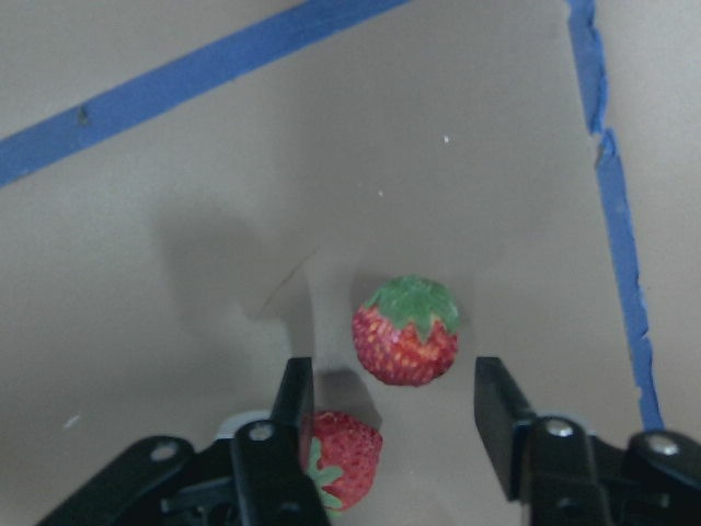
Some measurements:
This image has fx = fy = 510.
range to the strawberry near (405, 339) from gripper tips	0.026 meters
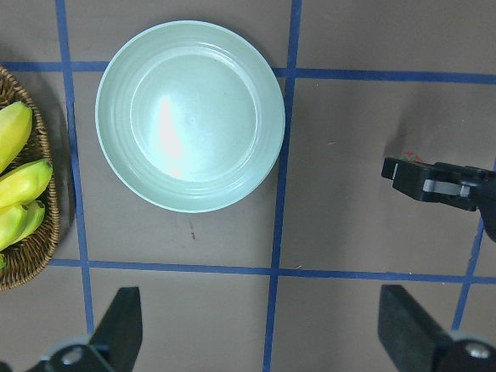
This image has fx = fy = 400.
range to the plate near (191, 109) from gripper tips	0.301 meters
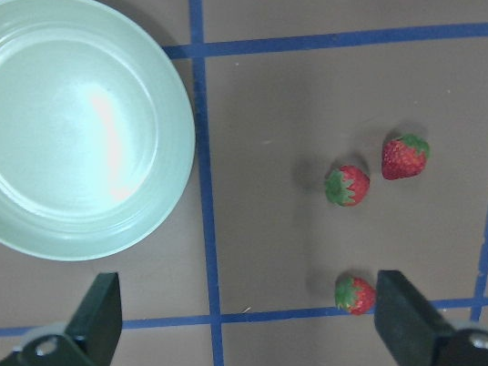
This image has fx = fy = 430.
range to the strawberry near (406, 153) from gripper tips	0.204 meters
